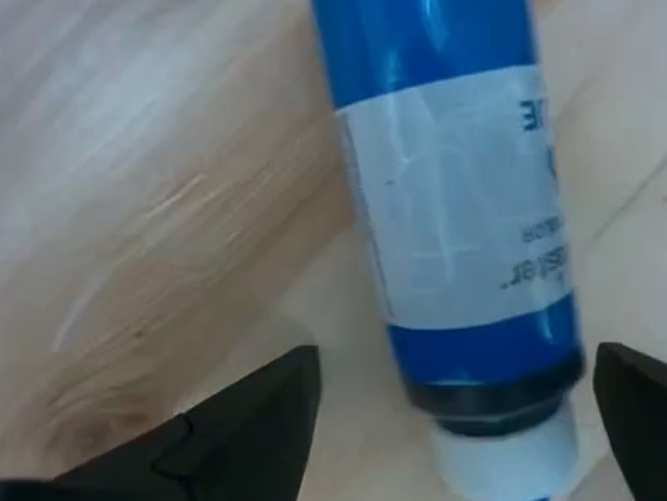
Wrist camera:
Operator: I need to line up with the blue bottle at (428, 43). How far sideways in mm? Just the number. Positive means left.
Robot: +8
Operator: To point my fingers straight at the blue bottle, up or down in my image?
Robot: up
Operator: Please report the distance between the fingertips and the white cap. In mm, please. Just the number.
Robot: 23
